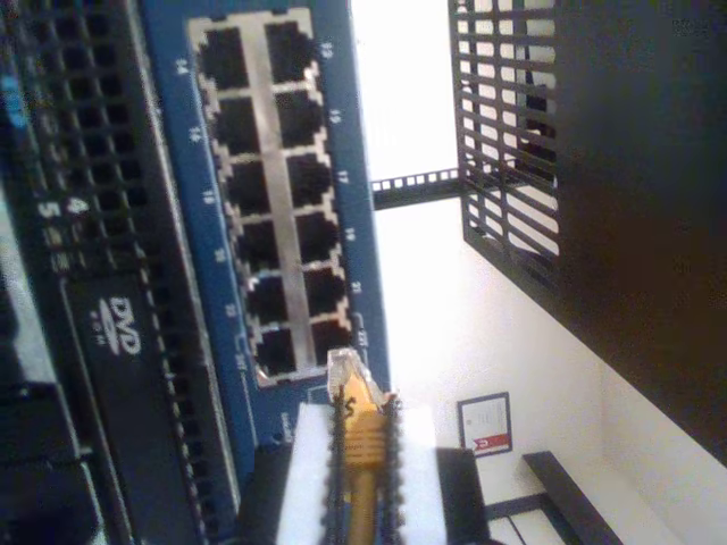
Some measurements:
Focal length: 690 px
I need to know if the port block at pixel (267,193) is closer than 7.6 cm to the camera. Return JSON.
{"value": false}
How far off is the blue switch at pixel (172,136) from whoever took this picture? Measure in cm. Round it. Return JSON.
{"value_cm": 15}
Measure the straight-line distance from the spot at pixel (134,110) to the port block at pixel (267,193). Measure in cm. Round it. Return JSON.
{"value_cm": 3}
From this vantage point, how far off is the spot at pixel (134,110)? Measure in cm. Round it. Return JSON.
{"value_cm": 14}
